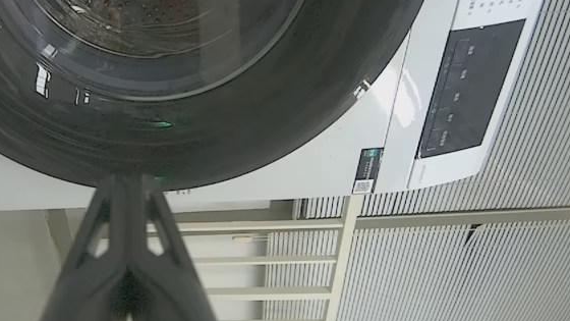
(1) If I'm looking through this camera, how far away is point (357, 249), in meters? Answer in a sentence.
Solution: From the lens, point (357, 249) is about 2.218 m away.
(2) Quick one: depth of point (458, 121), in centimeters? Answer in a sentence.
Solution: Measured from the camera, point (458, 121) is 61.3 cm away.
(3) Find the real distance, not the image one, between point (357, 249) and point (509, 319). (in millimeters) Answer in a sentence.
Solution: A string stretched from point (357, 249) to point (509, 319) would measure 948 mm.
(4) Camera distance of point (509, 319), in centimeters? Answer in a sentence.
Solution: The estimated depth of point (509, 319) from the camera is 269.4 cm.
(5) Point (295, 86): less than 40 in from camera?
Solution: yes
